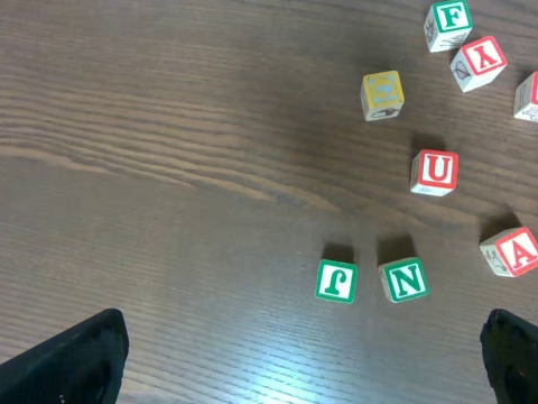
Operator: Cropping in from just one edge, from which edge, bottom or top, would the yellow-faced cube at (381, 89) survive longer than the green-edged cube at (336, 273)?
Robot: bottom
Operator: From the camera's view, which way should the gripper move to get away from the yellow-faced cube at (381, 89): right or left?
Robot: left
